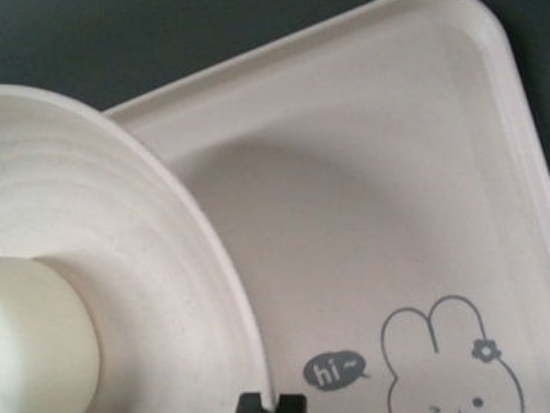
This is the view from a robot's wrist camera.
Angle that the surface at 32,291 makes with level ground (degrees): 81°
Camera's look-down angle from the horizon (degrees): 69°
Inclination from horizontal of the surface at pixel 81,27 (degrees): 0°
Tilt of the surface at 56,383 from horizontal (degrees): 86°
